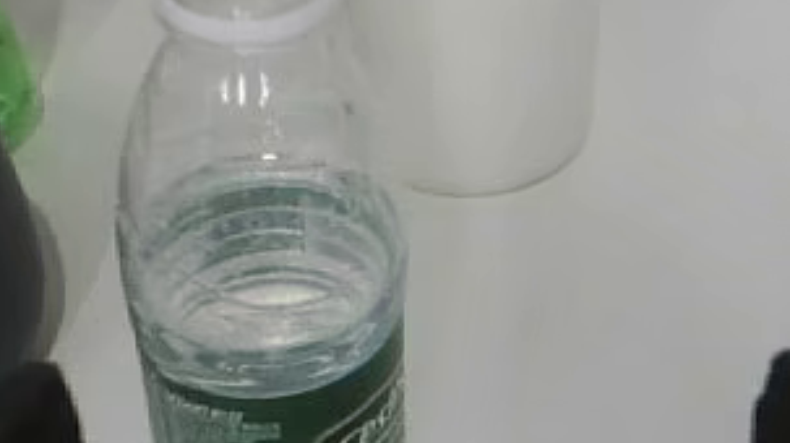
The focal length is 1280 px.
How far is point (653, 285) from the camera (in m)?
0.37
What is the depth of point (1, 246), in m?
0.31
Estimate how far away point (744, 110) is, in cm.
43.4
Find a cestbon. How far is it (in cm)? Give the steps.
Pixel: (267, 298)
Edges: (119, 262), (395, 216)
Apparent size = √((395 − 119)² + (262 − 216)²) = 280 px
Physical size ≈ 5.2 cm
Depth = focal length × physical size ÷ apparent size = 1280 × 5.2 ÷ 280 = 23.8 cm
